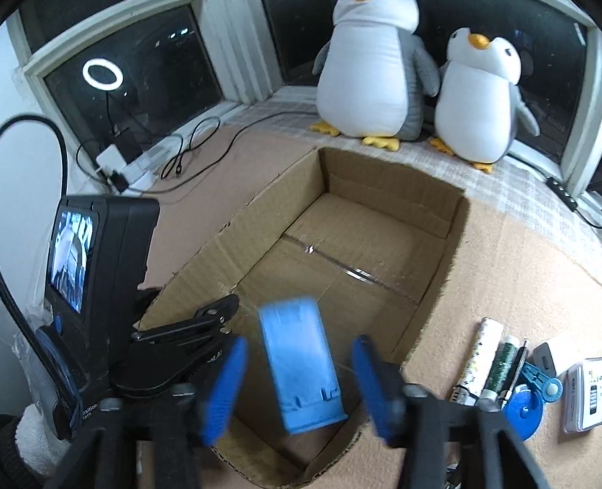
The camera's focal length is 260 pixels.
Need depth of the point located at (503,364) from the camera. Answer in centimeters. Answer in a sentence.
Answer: The distance from the camera to the point located at (503,364) comes out to 14 centimeters.
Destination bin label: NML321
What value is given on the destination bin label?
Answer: The destination bin label gives the value NML321.
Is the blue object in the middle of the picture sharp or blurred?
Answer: The blue object in the middle looks blurred, as if it was moving.
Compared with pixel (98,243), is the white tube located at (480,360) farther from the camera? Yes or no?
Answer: Yes.
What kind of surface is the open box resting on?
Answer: A brown, cardboard-like tabletop
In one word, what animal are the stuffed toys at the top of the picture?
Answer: Penguin
